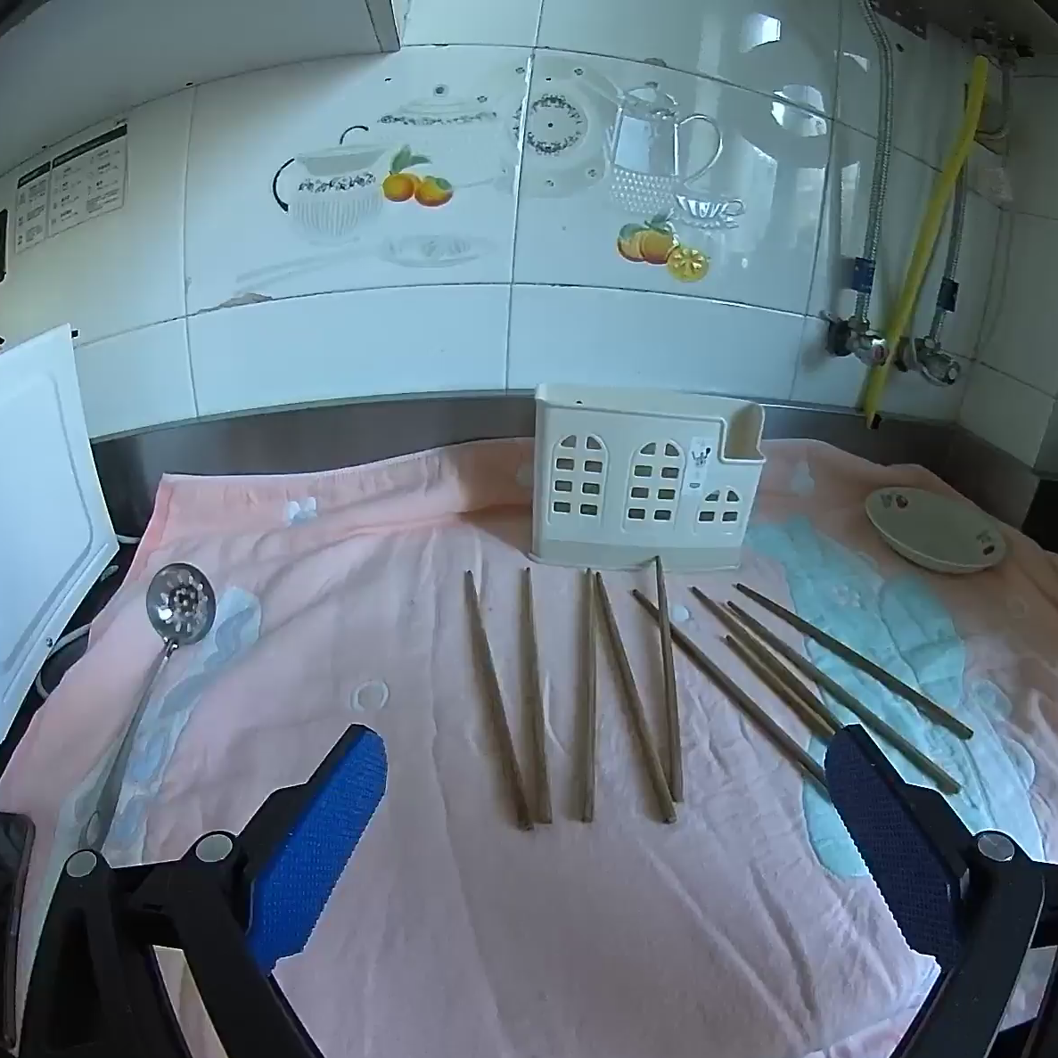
Looking at the picture, what's the actual width of the white holder? (Unit: cm) Round it. 19 cm or so.
Tell me the distance from the camera to the chopstick @ (841, 649). (Unit: cm) Round it. 41 cm or so.
How far is the chopstick @ (841, 649) located from the small white dish @ (940, 533)? (Unit: cm) Round it. The distance is about 31 cm.
How far does the camera sit from the white holder? (Unit: cm) Round it. That's 43 cm.
The small white dish @ (940, 533) — depth? (Unit: cm) Round it. Around 59 cm.
